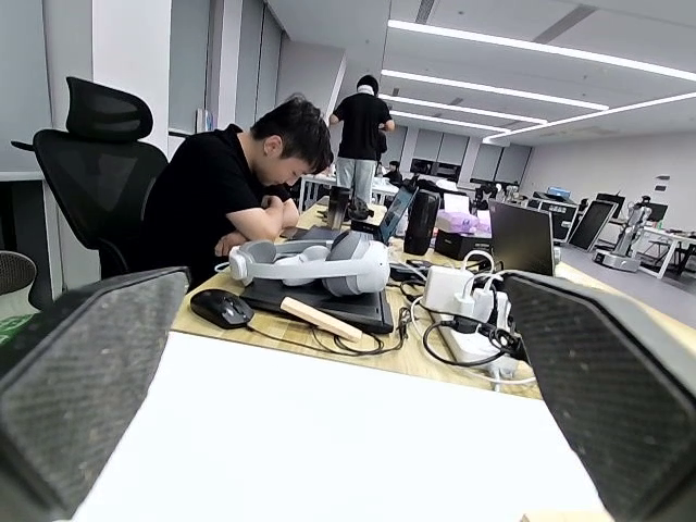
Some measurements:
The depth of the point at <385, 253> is 24.3 inches.
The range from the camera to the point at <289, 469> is 11.4 inches.
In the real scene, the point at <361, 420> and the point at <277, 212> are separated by 28.1 inches, point to point.
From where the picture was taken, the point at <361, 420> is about 14.2 inches away.
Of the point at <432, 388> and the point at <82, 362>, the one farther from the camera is the point at <432, 388>.
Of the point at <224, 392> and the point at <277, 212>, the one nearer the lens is the point at <224, 392>.
